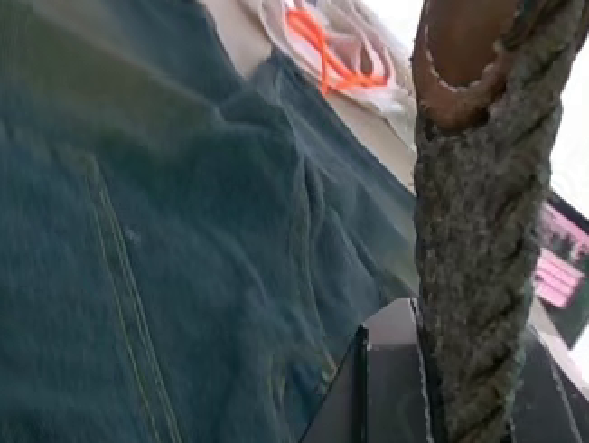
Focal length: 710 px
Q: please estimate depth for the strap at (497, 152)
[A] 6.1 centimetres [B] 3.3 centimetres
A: A
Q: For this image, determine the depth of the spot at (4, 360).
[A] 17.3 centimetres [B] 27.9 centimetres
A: A
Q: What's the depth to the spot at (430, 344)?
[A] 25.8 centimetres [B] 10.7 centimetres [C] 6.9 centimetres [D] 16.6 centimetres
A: C
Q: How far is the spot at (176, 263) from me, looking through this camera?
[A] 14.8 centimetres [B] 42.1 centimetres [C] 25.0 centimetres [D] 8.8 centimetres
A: C
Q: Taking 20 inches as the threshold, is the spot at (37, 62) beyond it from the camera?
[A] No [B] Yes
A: A
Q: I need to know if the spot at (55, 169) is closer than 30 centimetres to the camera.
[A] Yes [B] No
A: A
